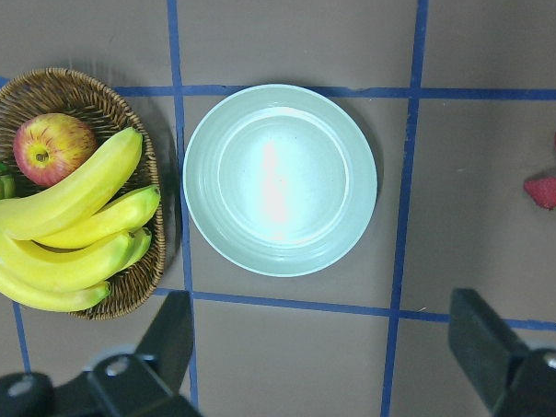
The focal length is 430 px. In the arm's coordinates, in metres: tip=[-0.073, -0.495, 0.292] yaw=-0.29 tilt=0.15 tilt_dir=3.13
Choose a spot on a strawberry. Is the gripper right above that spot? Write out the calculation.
Strawberry: at (549, 191)
Spot straight below the gripper: (347, 164)
Offset right in the image: about 0.183 m
Offset up in the image: about -0.022 m
Image right, in the arm's axes = (cos(yaw), sin(yaw)) = (cos(-0.29), sin(-0.29)) = (0.958, -0.286)
Image up, in the arm's axes = (-sin(yaw), cos(yaw)) = (0.286, 0.958)
Move = offset right * image right + offset up * image up = 0.183 * (0.958, -0.286) + (-0.022) * (0.286, 0.958) = (0.169, -0.073) m
Goal = tip + move = (-0.073, -0.495) + (0.169, -0.073) = (0.096, -0.568) m
Distance to move = sqrt(0.169^2 + (-0.073)^2) = 0.184 m
Lined up (within 0.02 m)? 0.184 >= 0.02, so no
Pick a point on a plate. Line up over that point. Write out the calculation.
Plate: at (280, 182)
Spot straight below the gripper: (347, 164)
Offset right in the image: about -0.070 m
Offset up in the image: about -0.021 m
Image right, in the arm's axes = (cos(yaw), sin(yaw)) = (cos(-0.29), sin(-0.29)) = (0.958, -0.286)
Image up, in the arm's axes = (-sin(yaw), cos(yaw)) = (0.286, 0.958)
Move = offset right * image right + offset up * image up = -0.070 * (0.958, -0.286) + (-0.021) * (0.286, 0.958) = (-0.073, 0.000) m
Goal = tip + move = (-0.073, -0.495) + (-0.073, 0.000) = (-0.146, -0.495) m
Distance to move = sqrt((-0.073)^2 + 0.000^2) = 0.073 m
Lined up to begin with (within 0.02 m)? 0.073 >= 0.02, so no
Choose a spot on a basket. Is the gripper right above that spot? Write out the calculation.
Basket: at (53, 89)
Spot straight below the gripper: (347, 164)
Offset right in the image: about -0.302 m
Offset up in the image: about 0.078 m
Image right, in the arm's axes = (cos(yaw), sin(yaw)) = (cos(-0.29), sin(-0.29)) = (0.958, -0.286)
Image up, in the arm's axes = (-sin(yaw), cos(yaw)) = (0.286, 0.958)
Move = offset right * image right + offset up * image up = -0.302 * (0.958, -0.286) + 0.078 * (0.286, 0.958) = (-0.267, 0.161) m
Goal = tip + move = (-0.073, -0.495) + (-0.267, 0.161) = (-0.340, -0.334) m
Distance to move = sqrt((-0.267)^2 + 0.161^2) = 0.312 m
Lined up (within 0.02 m)? 0.312 >= 0.02, so no
